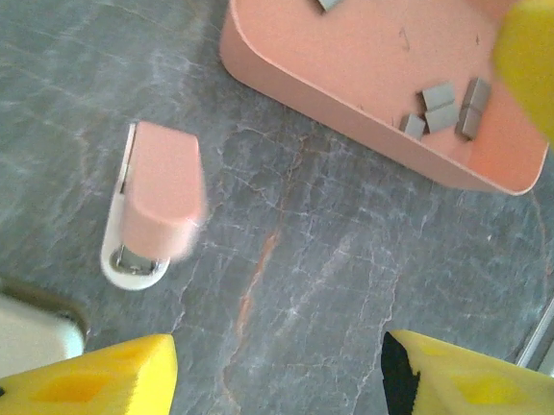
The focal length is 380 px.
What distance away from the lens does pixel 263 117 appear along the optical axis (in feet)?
0.61

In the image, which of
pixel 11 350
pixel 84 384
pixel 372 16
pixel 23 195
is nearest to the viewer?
pixel 84 384

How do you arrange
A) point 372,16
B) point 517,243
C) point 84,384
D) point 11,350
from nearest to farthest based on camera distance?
1. point 84,384
2. point 11,350
3. point 372,16
4. point 517,243

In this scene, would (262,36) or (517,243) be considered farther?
(517,243)

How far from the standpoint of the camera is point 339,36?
0.20 meters

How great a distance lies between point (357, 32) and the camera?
0.21 meters

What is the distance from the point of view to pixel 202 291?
0.17m

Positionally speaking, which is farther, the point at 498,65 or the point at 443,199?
the point at 443,199

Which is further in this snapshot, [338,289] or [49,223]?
[338,289]

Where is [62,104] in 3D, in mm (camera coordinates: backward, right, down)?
(-153, -88, -42)

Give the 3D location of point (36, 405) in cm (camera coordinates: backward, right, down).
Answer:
(-6.0, -3.9, 3.2)

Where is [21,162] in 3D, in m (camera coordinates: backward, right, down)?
(-0.147, -0.101, -0.018)

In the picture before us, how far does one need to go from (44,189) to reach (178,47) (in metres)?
0.09

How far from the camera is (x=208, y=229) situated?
176 millimetres

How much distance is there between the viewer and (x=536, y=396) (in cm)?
6.1

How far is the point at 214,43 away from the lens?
17.8cm

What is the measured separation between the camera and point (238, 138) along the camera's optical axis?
18.2 cm

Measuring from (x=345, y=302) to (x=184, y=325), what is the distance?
86 millimetres

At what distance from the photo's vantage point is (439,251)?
0.23 m

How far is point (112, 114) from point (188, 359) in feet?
0.37

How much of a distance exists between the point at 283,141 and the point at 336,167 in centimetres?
3.3

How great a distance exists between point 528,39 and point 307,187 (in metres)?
0.13

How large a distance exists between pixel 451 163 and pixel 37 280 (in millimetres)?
186
